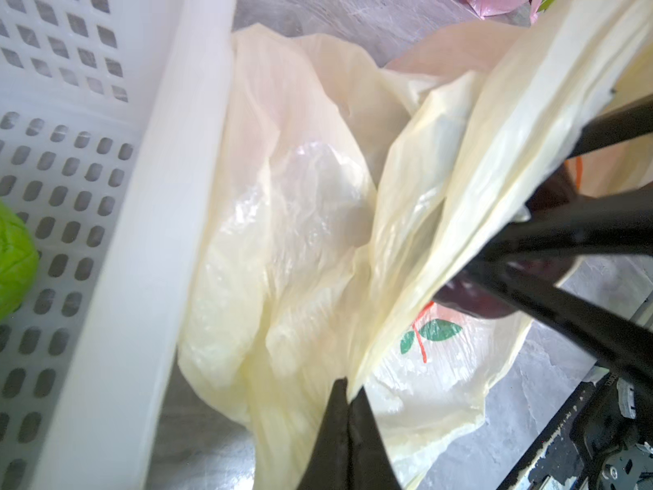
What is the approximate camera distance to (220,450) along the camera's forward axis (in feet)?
0.488

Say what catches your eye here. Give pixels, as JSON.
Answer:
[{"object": "dark red apple", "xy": [482, 301]}]

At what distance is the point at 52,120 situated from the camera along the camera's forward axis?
154mm

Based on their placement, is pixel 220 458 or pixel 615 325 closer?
pixel 615 325

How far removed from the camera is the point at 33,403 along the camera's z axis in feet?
0.420

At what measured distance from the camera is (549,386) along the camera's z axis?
0.805 feet

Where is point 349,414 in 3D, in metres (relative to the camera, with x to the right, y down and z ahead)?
(0.007, 0.044, 0.076)

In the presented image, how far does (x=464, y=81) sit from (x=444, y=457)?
226 mm

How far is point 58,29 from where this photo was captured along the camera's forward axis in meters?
0.117

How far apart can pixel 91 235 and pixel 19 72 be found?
0.246 ft

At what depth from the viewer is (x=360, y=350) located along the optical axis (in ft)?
0.289

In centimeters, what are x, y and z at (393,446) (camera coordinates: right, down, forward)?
(3.3, 9.2, 13.3)

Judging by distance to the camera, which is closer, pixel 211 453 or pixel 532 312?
pixel 532 312

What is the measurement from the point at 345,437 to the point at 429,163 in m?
0.072

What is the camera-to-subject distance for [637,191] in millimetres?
54

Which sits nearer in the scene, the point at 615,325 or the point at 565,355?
the point at 615,325

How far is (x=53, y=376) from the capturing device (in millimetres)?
133

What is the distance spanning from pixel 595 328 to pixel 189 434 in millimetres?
175
